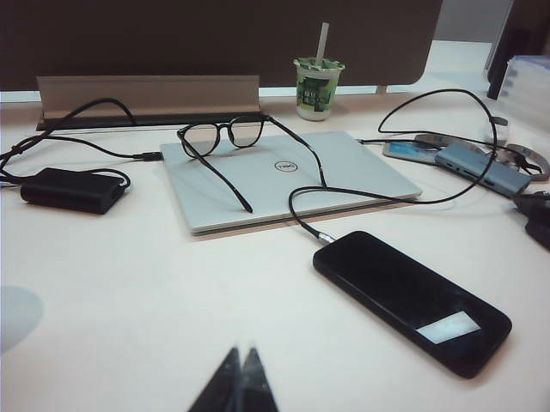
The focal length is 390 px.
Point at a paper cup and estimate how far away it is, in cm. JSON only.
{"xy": [315, 81], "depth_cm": 67.3}
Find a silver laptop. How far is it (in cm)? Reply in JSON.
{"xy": [266, 171], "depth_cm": 50.5}
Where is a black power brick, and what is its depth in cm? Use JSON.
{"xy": [56, 188], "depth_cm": 41.3}
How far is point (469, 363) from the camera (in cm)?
28.3
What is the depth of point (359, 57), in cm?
83.6
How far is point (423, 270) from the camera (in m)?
0.367
